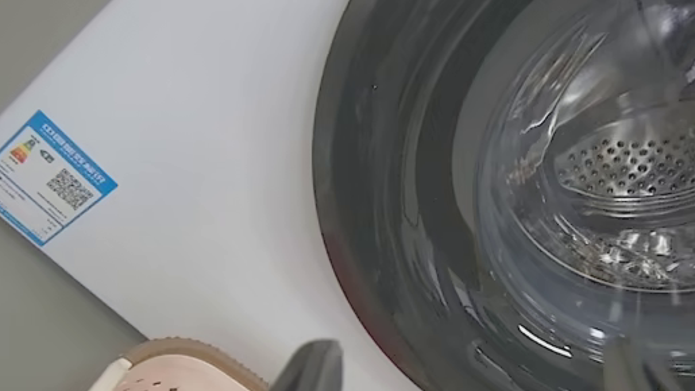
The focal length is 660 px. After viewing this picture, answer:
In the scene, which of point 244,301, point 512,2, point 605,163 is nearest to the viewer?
point 512,2

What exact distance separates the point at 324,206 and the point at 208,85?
0.109 meters

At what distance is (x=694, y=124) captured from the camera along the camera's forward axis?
0.420 m

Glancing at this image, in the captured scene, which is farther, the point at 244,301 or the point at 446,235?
the point at 244,301

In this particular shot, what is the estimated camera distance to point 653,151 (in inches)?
17.26

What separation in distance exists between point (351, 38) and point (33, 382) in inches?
15.09

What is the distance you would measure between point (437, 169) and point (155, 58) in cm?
19.6

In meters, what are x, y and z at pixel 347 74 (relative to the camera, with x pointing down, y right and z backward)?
(-0.071, 0.001, -0.409)

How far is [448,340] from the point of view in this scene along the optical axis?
0.504 m

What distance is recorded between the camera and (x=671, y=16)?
0.375 metres

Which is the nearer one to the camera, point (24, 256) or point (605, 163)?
point (605, 163)

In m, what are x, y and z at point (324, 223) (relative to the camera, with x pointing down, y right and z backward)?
(0.020, -0.015, -0.471)

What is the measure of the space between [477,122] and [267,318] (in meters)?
0.257

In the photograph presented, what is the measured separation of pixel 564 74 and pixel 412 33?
0.104 metres

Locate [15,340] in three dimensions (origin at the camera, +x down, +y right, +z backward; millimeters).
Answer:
(117, -260, -571)

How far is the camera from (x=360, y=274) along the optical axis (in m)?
0.485

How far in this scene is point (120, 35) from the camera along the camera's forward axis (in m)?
0.471

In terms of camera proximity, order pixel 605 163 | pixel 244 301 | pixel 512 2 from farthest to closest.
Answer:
pixel 244 301, pixel 605 163, pixel 512 2

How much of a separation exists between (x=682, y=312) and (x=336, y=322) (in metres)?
0.283

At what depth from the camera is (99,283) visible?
1.983 ft

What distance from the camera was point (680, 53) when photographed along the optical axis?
0.393 meters

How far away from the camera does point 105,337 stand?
623 mm
